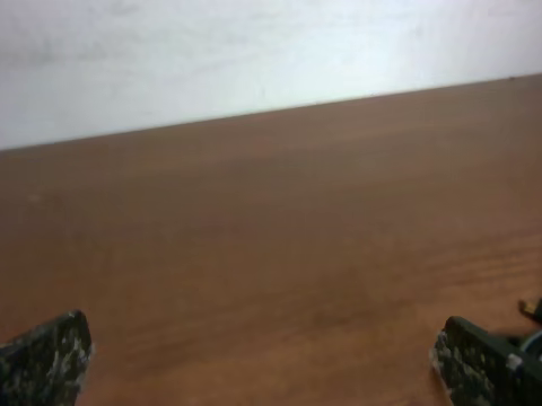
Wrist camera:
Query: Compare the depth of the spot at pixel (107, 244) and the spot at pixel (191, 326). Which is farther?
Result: the spot at pixel (107, 244)
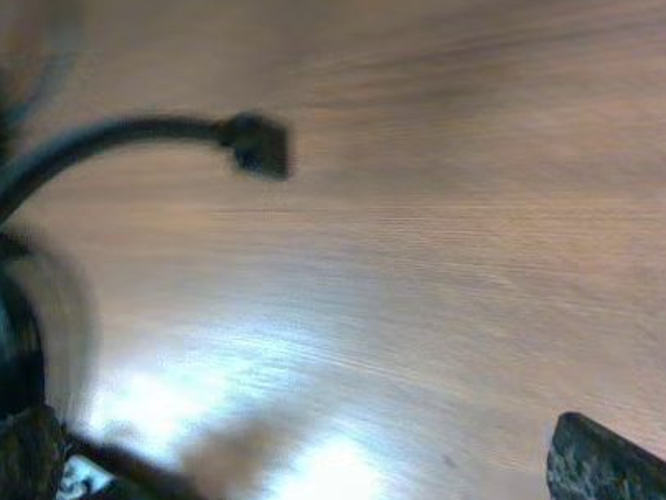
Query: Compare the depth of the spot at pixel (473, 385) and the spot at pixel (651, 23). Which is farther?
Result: the spot at pixel (473, 385)
